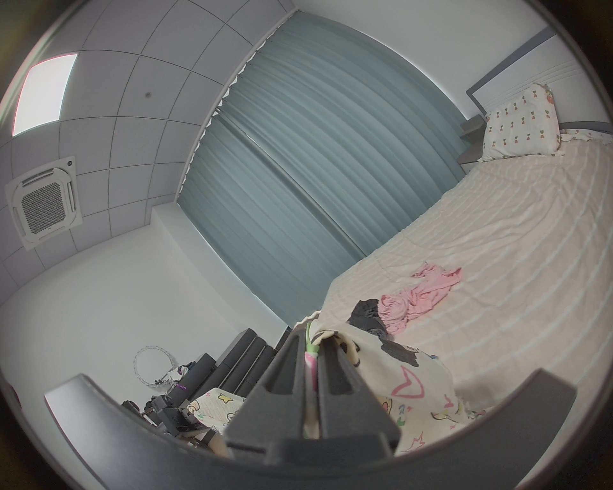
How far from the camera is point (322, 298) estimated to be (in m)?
2.04

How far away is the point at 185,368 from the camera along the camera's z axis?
128.8 cm

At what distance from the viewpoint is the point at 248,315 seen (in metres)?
2.16

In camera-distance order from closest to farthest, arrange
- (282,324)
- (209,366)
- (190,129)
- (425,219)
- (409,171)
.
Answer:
(425,219), (409,171), (209,366), (190,129), (282,324)

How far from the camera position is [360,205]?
4.930ft

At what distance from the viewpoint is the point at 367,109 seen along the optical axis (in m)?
1.16

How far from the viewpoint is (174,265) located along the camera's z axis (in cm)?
213.6

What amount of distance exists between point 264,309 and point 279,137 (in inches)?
90.54

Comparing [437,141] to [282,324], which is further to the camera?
[282,324]

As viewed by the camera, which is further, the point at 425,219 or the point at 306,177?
the point at 306,177

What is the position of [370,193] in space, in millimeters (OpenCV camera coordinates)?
(599, -478, 1430)

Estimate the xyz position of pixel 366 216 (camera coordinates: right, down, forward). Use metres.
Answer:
(0.577, -0.278, 1.516)

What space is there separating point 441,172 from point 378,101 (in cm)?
84.5

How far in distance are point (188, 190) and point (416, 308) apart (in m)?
3.00

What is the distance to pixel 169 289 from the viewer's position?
1890mm

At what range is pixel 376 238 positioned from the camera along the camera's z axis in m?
1.55

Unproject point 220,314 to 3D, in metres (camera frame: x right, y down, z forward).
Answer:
(-1.295, 1.042, 2.211)

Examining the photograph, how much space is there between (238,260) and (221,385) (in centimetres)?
161.9

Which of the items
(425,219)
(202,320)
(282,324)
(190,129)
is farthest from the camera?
(282,324)

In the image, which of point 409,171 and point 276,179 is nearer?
point 409,171

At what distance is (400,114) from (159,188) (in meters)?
3.11

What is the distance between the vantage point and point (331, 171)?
147.7 cm

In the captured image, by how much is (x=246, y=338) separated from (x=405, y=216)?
2.36 m
